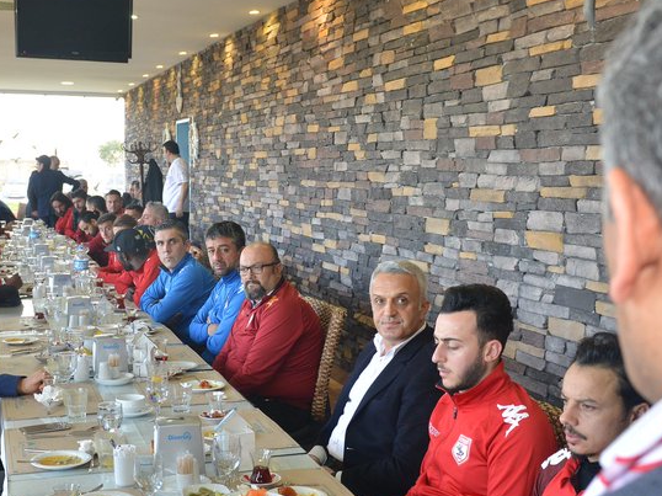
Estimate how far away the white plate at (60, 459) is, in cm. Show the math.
Opposite edges: (29, 461), (91, 460)
Physical size: about 19.7 cm
Size in pixels = sqrt((91 - 29)^2 + (461 - 460)^2) = 62 px
Focal length: about 930 px
Depth = focal length * physical size / size in pixels = 930 * 19.7 / 62 = 295.5 cm
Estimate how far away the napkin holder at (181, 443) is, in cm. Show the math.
Opposite edges: (176, 417), (176, 473)
Physical size: about 16.1 cm
Size in pixels = 473 - 417 = 56 px
Depth = focal length * physical size / size in pixels = 930 * 16.1 / 56 = 267.4 cm
